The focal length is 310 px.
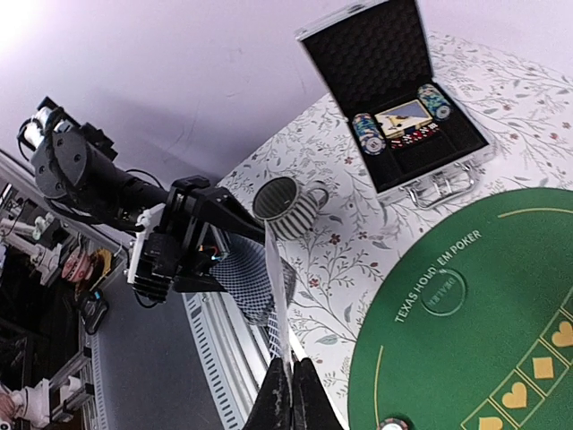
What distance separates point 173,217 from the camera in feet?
0.820

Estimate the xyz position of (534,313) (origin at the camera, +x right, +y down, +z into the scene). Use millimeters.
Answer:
(291, 118, 265)

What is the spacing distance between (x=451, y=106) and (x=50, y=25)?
79.9 centimetres

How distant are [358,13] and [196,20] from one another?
1.187ft

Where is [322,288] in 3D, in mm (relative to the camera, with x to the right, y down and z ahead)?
(51, 111, 440)

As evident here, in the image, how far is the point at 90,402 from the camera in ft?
1.789

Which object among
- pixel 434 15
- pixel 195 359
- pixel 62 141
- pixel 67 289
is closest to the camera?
pixel 62 141

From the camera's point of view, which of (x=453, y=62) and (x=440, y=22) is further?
(x=440, y=22)

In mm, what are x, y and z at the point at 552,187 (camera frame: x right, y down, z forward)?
(378, -37, 320)

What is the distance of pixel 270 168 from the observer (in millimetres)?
657

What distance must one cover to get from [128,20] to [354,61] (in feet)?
1.524

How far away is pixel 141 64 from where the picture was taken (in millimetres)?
554

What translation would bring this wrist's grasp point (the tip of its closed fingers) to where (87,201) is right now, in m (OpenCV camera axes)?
(-0.165, -0.062, 0.119)

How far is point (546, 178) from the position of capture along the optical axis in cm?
33.3

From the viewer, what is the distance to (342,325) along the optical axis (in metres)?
0.393

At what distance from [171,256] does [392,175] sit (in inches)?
14.85

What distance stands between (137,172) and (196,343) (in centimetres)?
44.3

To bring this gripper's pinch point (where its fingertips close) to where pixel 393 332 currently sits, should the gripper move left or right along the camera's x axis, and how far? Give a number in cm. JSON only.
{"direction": "right", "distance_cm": 13.2}

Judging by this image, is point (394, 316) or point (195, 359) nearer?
point (394, 316)

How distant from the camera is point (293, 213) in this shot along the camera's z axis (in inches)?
18.24

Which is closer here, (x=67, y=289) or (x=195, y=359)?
(x=195, y=359)

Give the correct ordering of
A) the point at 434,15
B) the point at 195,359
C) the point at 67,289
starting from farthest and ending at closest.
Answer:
the point at 67,289 > the point at 434,15 > the point at 195,359

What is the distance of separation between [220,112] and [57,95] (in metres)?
0.395

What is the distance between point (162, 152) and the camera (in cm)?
69.5

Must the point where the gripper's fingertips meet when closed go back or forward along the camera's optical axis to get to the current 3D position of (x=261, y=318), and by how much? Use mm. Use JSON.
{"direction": "forward", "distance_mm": 136}

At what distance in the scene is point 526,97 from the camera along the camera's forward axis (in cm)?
41.4

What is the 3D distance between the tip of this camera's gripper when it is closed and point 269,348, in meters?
0.366
